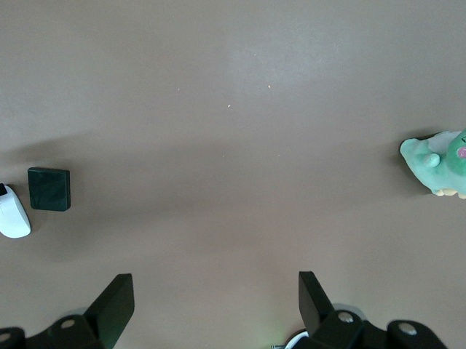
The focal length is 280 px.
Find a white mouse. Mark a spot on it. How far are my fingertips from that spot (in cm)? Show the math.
Where the fingertips would meet: at (216, 278), depth ≈ 16.4 cm
White mouse: at (15, 225), depth ≈ 56.8 cm
Ahead = object depth − fingertip depth = 56.8 − 16.4 = 40.4 cm
Right of the fingertips ≈ -43.5 cm
Down from the fingertips ≈ 4.2 cm
Total distance = √(ahead² + right² + down²) = √(40.4² + (-43.5)² + 4.2²) = 59.5 cm
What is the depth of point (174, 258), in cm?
61.1
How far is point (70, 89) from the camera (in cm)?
52.0
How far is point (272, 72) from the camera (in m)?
0.522
